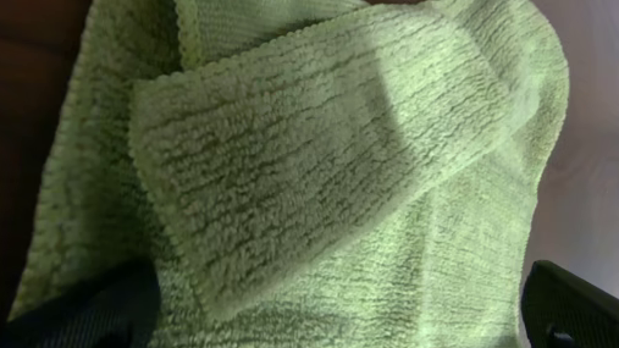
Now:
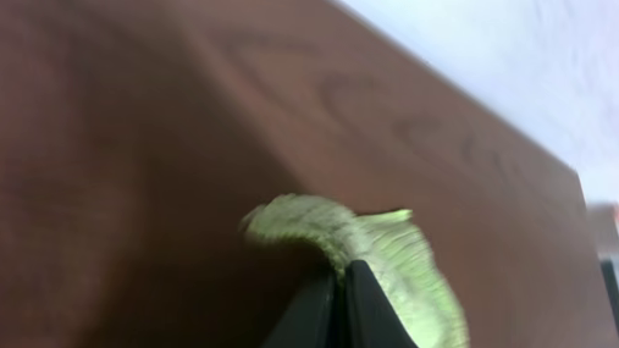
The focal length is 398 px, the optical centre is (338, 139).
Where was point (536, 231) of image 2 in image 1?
[598, 48]
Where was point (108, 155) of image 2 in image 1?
out of view
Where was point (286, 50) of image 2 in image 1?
out of view
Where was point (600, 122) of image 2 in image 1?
out of view
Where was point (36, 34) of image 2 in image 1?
out of view
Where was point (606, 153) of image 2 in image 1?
out of view
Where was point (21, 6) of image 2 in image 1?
out of view
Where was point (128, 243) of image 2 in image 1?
out of view
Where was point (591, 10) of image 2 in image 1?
out of view
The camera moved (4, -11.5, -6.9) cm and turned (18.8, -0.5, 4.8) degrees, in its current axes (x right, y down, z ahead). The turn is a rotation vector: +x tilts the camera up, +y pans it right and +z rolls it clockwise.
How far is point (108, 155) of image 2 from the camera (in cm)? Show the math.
Match in image 1: out of view, so can't triangulate
Estimated depth ≈ 19.4 cm
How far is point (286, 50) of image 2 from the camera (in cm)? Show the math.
Match in image 1: out of view, so can't triangulate
Estimated depth ≈ 30.7 cm
